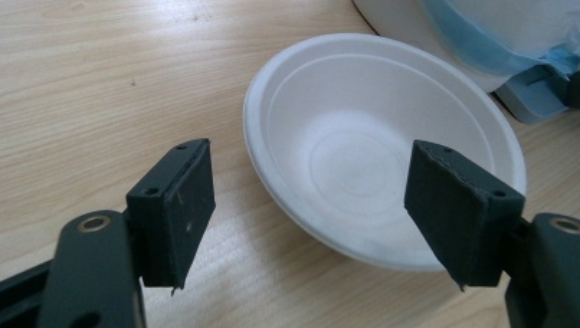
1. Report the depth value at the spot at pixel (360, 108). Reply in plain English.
Maybe 20.1 centimeters.
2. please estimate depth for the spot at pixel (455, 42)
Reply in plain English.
20.1 centimeters from the camera.
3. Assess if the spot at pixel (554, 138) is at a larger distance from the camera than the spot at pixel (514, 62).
yes
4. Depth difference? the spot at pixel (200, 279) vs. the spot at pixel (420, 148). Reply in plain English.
Roughly 4.7 centimeters farther from the camera.
